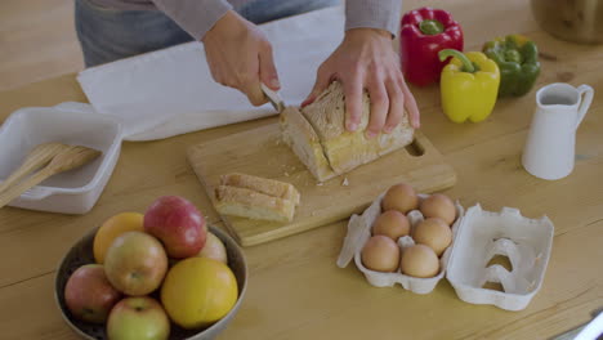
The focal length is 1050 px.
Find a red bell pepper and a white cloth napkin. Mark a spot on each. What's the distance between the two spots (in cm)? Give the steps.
Red bell pepper: pixel (427, 43), depth ≈ 150.4 cm
White cloth napkin: pixel (193, 89), depth ≈ 152.3 cm
Offset in the image plane ≈ 34.3 cm
Depth offset = 152.3 - 150.4 = 1.9 cm
Straight-line distance = √(offset in the image plane² + depth offset²) = √(34.3² + 1.9²) = 34.4 cm
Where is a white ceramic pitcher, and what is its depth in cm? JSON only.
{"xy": [555, 129], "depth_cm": 131.3}
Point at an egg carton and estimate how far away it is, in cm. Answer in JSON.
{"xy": [469, 255], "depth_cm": 124.3}
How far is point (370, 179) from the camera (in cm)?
136.0
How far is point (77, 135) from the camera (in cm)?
141.9
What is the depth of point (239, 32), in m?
1.400
